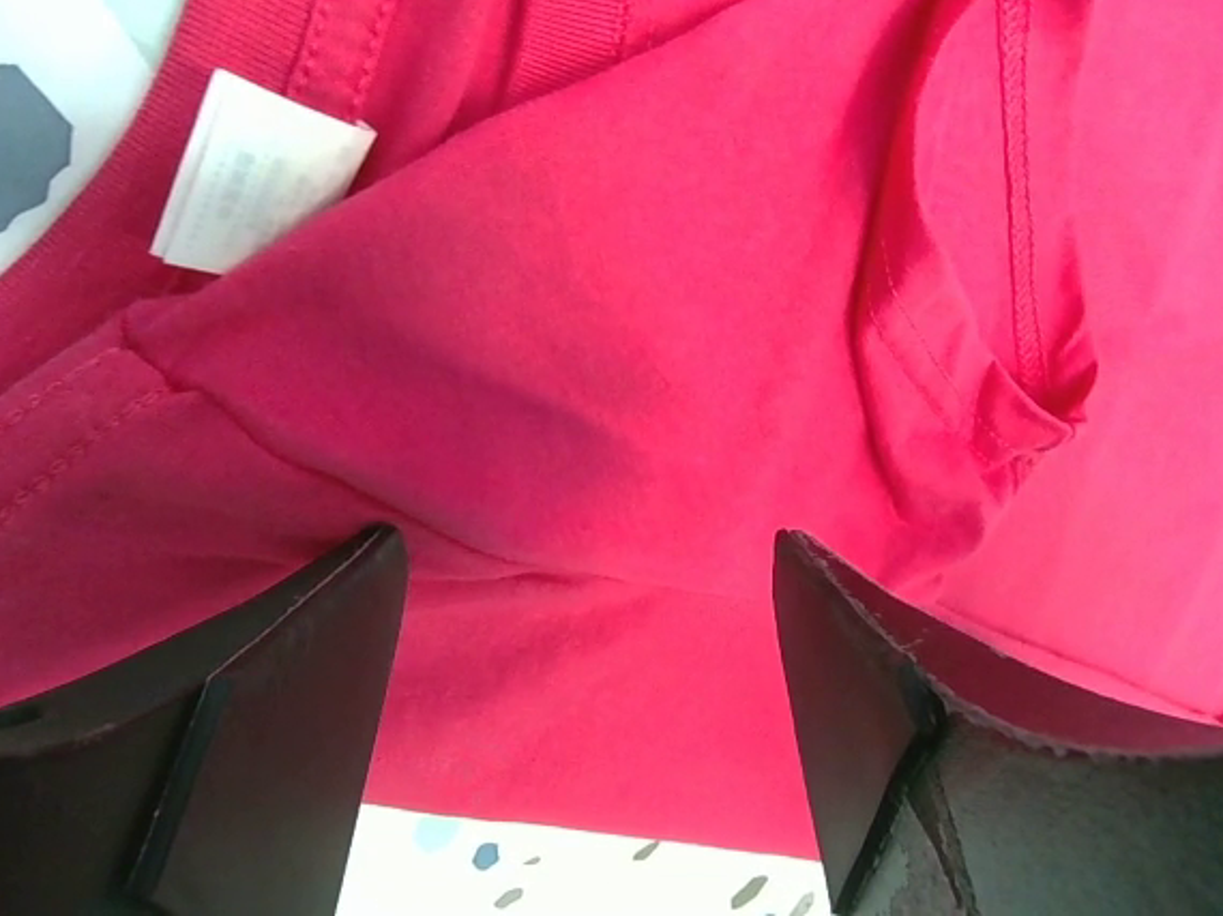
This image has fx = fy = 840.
### Looking at this image, is the white label placed to the right or the left of the pink t-shirt at (863,217)?
Left.

### Hey, can you tell me if the white label is narrower than 0.3in?
No.

### To get to the white label, which way along the depth axis does the pink t-shirt at (863,217) move, closer to the camera or farther from it?
Closer.

